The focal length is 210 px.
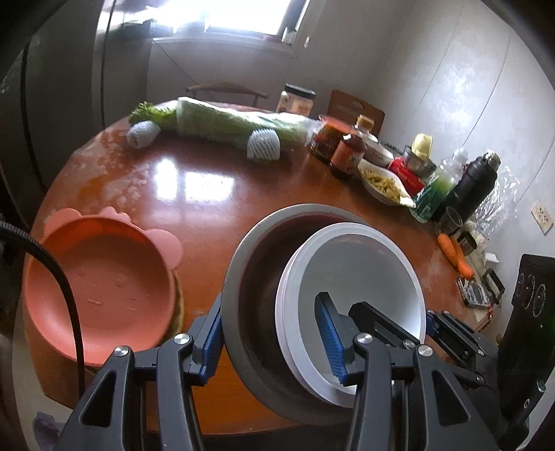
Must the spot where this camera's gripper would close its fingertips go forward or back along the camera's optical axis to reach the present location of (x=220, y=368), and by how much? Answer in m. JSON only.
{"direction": "forward", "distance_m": 0.036}

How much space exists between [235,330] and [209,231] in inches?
7.35

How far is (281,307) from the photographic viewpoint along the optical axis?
0.091 metres

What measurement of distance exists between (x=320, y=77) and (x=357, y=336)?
153.9cm

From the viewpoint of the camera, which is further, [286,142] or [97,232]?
[286,142]

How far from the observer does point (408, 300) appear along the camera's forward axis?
0.127 m

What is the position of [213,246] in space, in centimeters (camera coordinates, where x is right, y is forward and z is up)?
(-7.4, 25.0, -0.5)

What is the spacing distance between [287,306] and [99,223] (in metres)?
0.195

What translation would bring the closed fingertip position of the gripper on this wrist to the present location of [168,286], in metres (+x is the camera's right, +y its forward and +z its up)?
(-0.089, 0.029, -0.002)

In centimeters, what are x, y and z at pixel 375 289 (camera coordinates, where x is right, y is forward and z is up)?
(7.5, 14.4, -3.5)

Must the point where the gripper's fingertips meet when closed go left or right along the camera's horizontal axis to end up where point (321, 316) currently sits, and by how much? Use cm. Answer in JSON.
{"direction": "right", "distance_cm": 2.4}

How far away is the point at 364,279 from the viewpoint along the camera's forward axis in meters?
0.146

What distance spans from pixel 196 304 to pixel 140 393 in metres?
0.143

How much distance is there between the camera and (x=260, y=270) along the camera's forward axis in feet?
0.417

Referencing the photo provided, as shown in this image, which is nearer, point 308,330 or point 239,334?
point 239,334

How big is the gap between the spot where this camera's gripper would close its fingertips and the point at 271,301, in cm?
0.4

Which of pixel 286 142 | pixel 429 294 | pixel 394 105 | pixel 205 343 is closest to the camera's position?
pixel 205 343

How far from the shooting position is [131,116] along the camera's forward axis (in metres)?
0.319

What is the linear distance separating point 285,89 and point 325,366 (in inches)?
25.00

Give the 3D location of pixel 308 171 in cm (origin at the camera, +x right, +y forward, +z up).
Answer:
(7.0, 43.3, 15.1)

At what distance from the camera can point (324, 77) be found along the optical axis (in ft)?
3.557

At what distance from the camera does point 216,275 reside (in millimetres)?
226

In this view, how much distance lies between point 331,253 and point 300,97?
54.6cm

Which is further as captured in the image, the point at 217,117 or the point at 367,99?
the point at 367,99

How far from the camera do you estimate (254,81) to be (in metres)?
1.058

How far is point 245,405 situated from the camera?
14.9 cm

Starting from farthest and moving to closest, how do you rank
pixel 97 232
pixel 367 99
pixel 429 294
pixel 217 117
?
1. pixel 367 99
2. pixel 217 117
3. pixel 429 294
4. pixel 97 232
